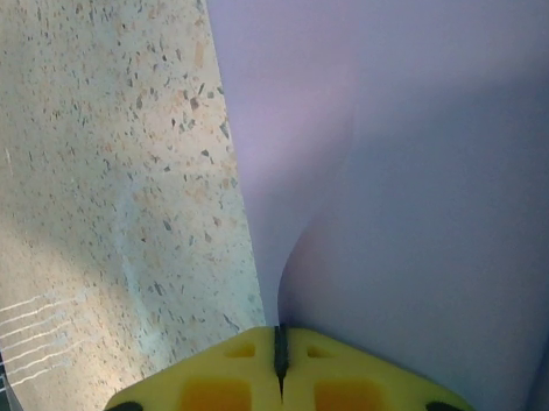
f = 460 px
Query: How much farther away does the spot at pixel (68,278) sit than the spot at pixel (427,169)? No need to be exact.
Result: 7 in
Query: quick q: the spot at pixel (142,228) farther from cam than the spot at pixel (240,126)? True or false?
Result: true
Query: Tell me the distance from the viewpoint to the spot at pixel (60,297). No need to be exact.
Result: 10 in
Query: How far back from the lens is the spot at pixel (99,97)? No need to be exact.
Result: 6 in
